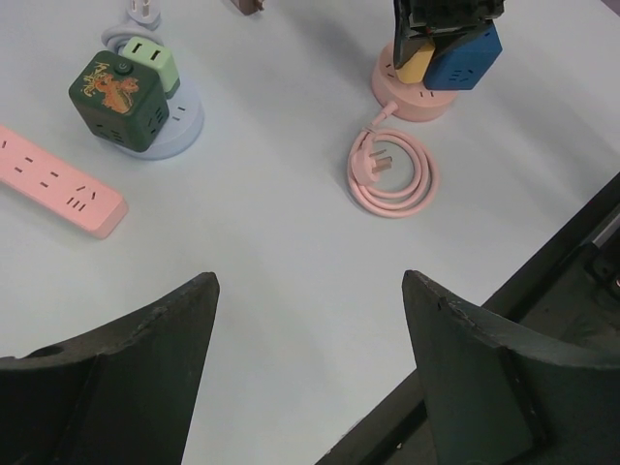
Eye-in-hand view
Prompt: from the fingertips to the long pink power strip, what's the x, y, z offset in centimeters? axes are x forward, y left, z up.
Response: [18.9, 21.0, 5.1]

